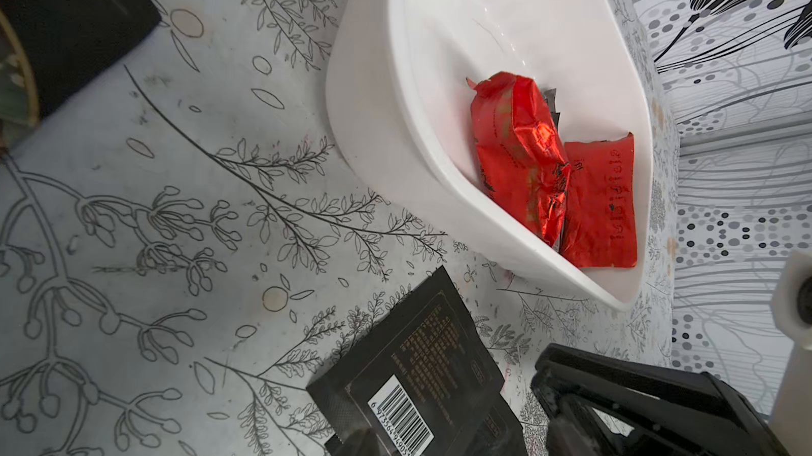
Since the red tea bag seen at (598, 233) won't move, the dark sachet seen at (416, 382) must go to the right in the image to meet it.
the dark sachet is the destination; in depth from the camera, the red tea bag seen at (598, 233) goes closer
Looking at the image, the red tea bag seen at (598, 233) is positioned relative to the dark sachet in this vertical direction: up.
